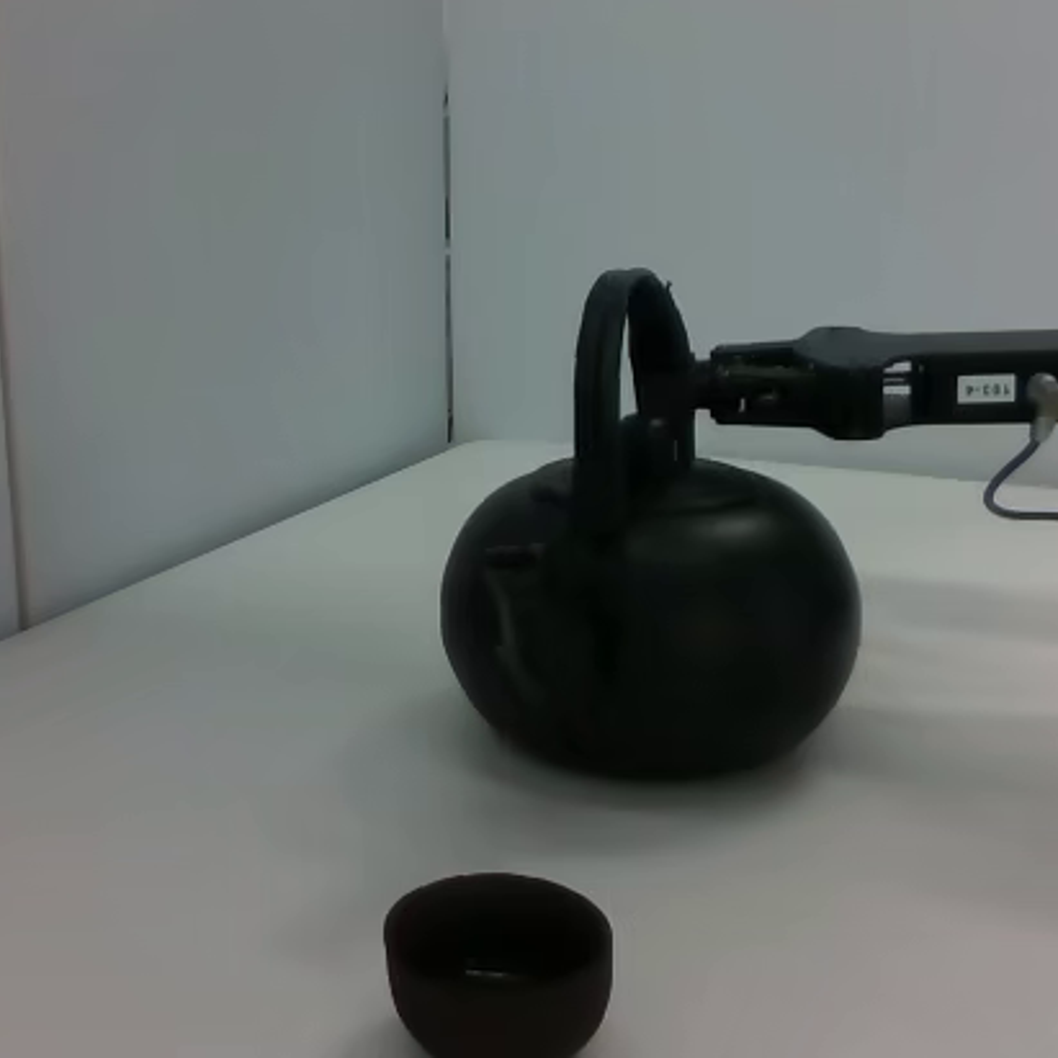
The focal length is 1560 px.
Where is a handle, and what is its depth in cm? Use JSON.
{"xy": [611, 335], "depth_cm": 47.9}
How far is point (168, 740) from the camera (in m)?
0.541
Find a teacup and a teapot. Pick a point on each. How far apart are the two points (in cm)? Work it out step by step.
Teacup: at (500, 953), depth ≈ 37.6 cm
Teapot: at (649, 624), depth ≈ 45.7 cm
Gap in the image plane ≈ 8.7 cm
Depth gap = 45.7 - 37.6 = 8.1 cm
Straight-line distance = √(gap in the image plane² + depth gap²) = √(8.7² + 8.1²) = 11.9 cm
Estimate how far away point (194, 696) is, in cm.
58.2
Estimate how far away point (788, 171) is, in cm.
86.9
